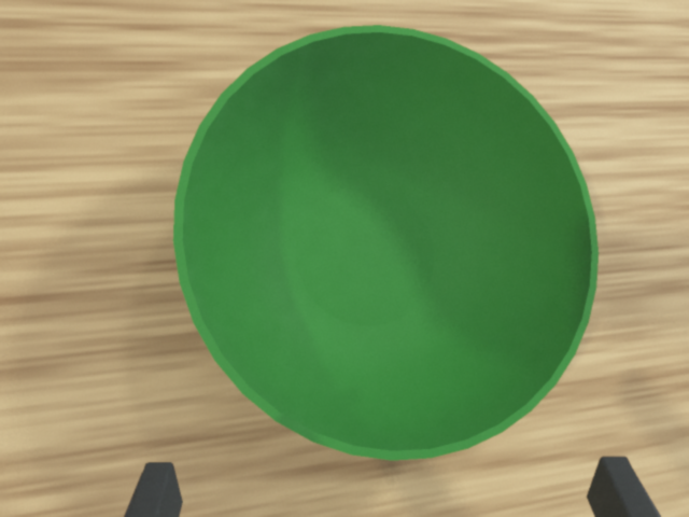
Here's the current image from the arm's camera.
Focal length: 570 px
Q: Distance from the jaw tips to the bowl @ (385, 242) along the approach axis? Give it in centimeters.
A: 13.2 cm.
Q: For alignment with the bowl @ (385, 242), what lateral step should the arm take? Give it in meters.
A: Right: 0.010 m.
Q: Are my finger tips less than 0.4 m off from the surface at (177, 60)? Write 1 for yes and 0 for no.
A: 1
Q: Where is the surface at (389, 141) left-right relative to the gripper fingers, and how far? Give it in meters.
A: Right: 0.012 m.
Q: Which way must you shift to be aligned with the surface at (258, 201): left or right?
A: Left.
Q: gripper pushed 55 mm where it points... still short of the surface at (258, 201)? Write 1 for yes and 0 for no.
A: 1
